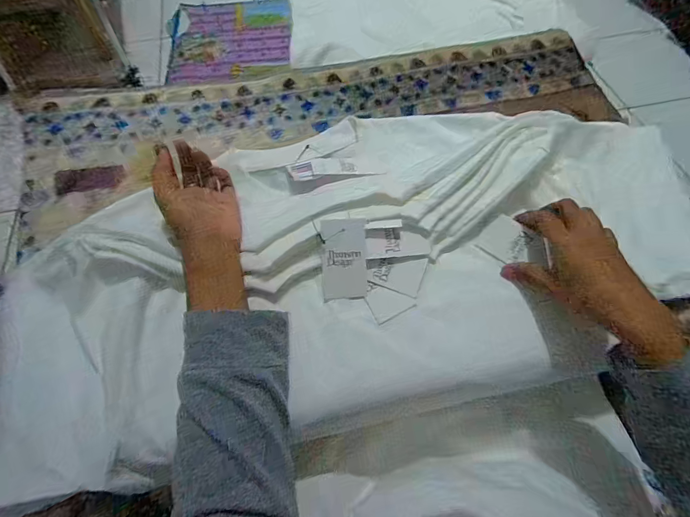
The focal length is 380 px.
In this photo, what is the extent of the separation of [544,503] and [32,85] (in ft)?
4.599

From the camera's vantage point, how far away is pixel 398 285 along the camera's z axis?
0.393 m

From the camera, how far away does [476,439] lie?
0.453 m

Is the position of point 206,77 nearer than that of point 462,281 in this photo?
No

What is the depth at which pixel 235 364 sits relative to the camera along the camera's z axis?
0.323 m

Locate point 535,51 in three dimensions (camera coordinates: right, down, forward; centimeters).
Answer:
(26.1, -28.4, 51.8)

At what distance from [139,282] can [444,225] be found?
31.4cm

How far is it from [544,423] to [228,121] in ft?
1.746

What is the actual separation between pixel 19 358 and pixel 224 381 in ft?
0.653

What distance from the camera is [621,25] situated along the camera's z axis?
68.96 inches

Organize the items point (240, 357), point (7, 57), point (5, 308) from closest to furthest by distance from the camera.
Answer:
point (240, 357), point (5, 308), point (7, 57)

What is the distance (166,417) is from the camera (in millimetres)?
354

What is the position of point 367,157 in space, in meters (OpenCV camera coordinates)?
(0.026, -0.116, 0.434)

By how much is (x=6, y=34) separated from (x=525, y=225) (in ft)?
4.205

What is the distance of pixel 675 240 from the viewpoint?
0.403m

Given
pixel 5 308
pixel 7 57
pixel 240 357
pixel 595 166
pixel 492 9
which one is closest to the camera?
pixel 240 357

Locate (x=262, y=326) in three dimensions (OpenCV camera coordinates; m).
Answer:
(-0.076, 0.063, 0.347)

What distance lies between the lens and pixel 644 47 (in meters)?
1.734

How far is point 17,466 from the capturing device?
301mm

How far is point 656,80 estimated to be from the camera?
176.0 cm

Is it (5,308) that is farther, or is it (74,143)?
(74,143)

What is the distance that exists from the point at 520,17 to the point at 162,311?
35.88 inches

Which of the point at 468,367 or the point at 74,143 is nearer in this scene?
the point at 468,367
